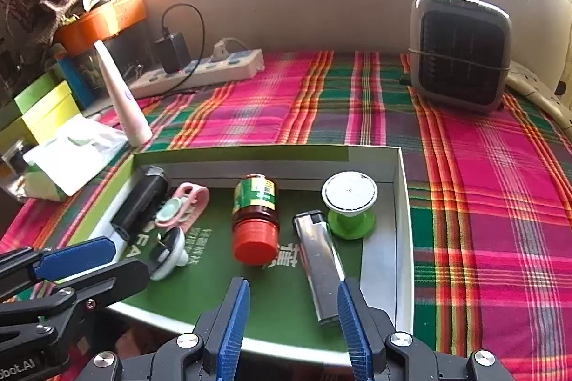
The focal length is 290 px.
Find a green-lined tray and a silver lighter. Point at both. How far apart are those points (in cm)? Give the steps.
Green-lined tray: pixel (283, 316), depth ≈ 16.1 cm
Silver lighter: pixel (322, 263), depth ≈ 16.7 cm
Gap in the image plane ≈ 3.8 cm
Depth gap = 16.7 - 16.1 = 0.6 cm
Distance = √(gap in the image plane² + depth gap²) = √(3.8² + 0.6²) = 3.8 cm
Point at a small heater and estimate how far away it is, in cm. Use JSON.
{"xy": [459, 51], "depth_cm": 22.8}
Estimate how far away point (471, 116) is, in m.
0.269
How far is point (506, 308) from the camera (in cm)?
13.5
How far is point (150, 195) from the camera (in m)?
0.219
